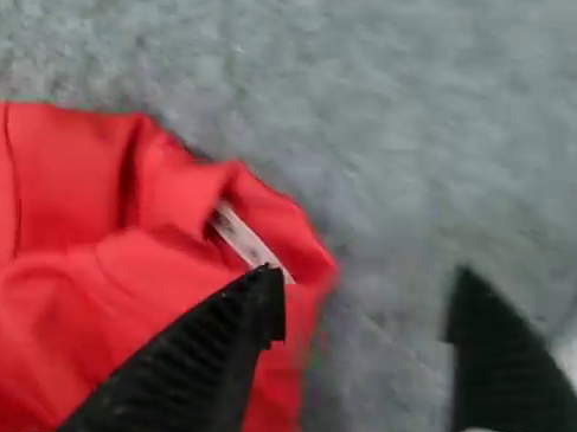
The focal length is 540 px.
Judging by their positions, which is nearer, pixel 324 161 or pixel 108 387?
pixel 108 387

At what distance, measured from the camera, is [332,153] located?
17.0 centimetres

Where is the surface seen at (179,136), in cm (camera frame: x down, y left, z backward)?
(-2.5, 3.4, -16.9)

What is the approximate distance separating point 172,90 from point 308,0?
0.049 m

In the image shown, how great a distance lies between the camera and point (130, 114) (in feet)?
0.547

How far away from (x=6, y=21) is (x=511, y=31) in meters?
0.148

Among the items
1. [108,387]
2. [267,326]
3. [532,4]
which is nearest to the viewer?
[108,387]

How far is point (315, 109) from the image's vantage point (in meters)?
0.166

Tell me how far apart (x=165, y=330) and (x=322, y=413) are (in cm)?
11.8

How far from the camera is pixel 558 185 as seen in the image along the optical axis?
172 millimetres

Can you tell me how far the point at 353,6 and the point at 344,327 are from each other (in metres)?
0.108

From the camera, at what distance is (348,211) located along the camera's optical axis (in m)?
0.177

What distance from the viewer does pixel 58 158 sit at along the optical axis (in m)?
0.164

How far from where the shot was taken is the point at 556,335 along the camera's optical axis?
187 millimetres

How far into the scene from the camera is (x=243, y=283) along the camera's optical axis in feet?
0.410

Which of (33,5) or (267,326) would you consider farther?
(33,5)

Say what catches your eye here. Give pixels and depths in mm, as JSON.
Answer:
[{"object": "red shirt", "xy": [96, 253], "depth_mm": 164}]

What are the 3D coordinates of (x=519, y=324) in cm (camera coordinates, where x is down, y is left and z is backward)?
(2.2, -4.7, -10.9)
